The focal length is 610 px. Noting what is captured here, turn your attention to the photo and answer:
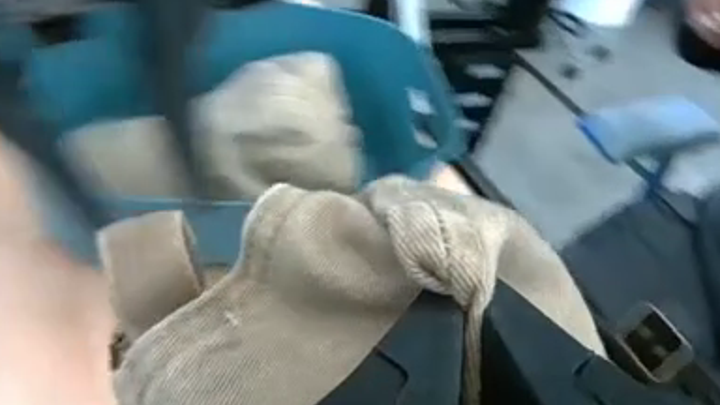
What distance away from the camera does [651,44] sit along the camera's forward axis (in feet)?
10.50

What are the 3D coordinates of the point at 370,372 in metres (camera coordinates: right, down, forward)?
(0.001, 0.019, 0.068)

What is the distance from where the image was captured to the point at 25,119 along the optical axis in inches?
7.26

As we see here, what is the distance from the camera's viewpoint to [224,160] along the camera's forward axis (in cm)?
40.8

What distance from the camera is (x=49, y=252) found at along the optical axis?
0.41 m

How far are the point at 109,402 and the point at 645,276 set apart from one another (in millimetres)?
791

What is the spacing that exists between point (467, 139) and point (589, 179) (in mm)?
1476

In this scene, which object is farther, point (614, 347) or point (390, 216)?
point (614, 347)

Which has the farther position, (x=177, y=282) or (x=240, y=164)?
(x=240, y=164)

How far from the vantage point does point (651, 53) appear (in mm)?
3088

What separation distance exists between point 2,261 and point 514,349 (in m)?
0.40

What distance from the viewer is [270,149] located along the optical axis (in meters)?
0.41

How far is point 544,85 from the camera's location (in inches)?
103.32

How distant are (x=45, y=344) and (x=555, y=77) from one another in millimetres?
2572

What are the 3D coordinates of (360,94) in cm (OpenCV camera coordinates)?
(0.2, -9.0, 51.0)

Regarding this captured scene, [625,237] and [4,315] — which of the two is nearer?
[4,315]

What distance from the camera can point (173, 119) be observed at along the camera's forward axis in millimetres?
207

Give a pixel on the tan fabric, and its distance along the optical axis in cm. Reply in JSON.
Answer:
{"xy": [336, 272], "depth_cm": 11.5}
